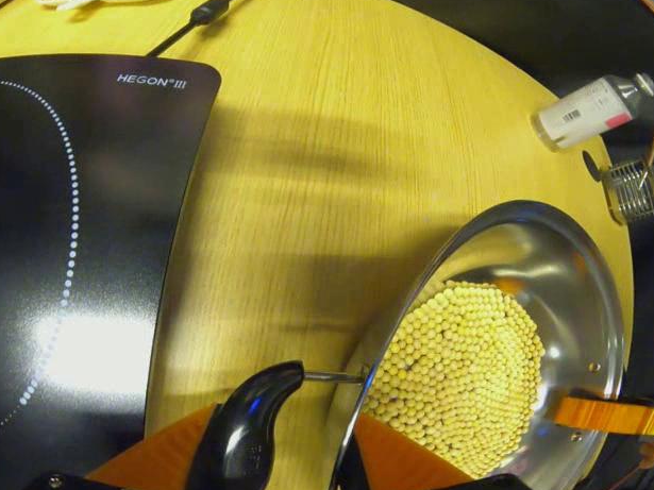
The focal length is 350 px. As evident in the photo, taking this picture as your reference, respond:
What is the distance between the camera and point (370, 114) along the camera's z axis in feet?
0.747

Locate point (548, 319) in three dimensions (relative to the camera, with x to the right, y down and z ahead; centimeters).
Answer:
(18.0, 6.2, 22.5)

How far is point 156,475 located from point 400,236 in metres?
0.189

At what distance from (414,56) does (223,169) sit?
9.18 inches

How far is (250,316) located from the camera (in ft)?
0.541

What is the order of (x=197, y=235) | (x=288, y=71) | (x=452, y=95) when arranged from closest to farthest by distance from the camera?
(x=197, y=235) < (x=288, y=71) < (x=452, y=95)

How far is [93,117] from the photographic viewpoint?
0.373 feet

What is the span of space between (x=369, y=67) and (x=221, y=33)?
12.0 cm

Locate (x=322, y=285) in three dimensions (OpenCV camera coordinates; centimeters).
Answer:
(-0.2, 2.5, 18.3)

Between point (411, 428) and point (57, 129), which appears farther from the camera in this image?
point (411, 428)

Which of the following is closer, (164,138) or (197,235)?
(164,138)

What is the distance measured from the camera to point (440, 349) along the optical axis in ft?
0.633

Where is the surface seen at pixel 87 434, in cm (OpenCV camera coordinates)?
(-8.8, 8.1, 8.5)

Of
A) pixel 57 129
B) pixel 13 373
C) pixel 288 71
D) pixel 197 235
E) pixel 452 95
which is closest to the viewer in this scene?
pixel 13 373

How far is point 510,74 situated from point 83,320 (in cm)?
50.6

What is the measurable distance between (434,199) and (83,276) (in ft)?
0.698

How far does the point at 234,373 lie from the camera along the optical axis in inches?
6.08

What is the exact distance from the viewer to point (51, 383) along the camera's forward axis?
0.085 m

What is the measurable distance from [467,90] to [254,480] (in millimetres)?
371

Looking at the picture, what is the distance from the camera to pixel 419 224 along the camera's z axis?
217mm

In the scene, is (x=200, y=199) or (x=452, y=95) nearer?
(x=200, y=199)

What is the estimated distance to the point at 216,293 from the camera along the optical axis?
0.161m

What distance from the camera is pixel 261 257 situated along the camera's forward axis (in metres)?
0.174
